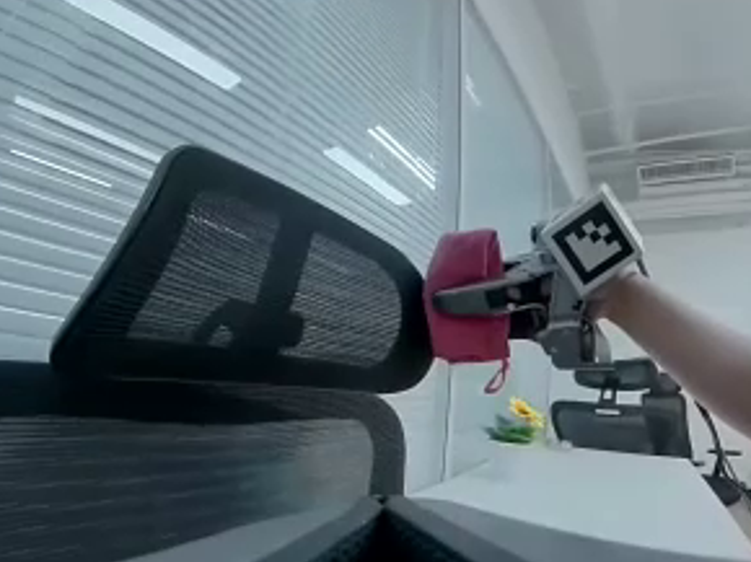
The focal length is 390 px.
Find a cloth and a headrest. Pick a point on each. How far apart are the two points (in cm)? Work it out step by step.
Cloth: at (462, 260), depth: about 37.3 cm
Headrest: at (239, 293), depth: about 29.2 cm
Gap in the image plane: about 19.2 cm
Depth gap = 37.3 - 29.2 = 8.1 cm
Total distance = sqrt(gap in the image plane^2 + depth gap^2) = sqrt(19.2^2 + 8.1^2) = 20.8 cm
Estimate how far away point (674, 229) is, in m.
3.418
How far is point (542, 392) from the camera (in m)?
1.663
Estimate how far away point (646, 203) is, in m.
3.324
